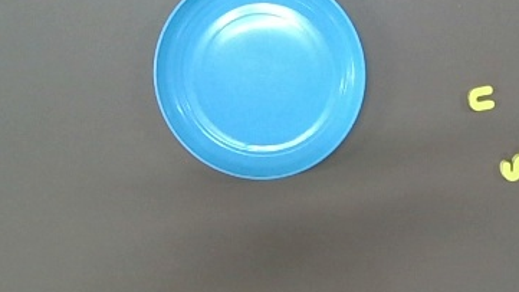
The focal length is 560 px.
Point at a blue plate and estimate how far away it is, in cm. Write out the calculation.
Position in the image: (258, 53)
Edge pixels: (154, 74), (364, 74)
Size in the image = 364 - 154 = 210 px
Real size: about 19.7 cm
Distance = focal length * real size / size in the image = 560 * 19.7 / 210 = 52.5 cm
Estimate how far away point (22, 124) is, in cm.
54.6
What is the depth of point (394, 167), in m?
0.561
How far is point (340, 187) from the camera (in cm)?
56.3
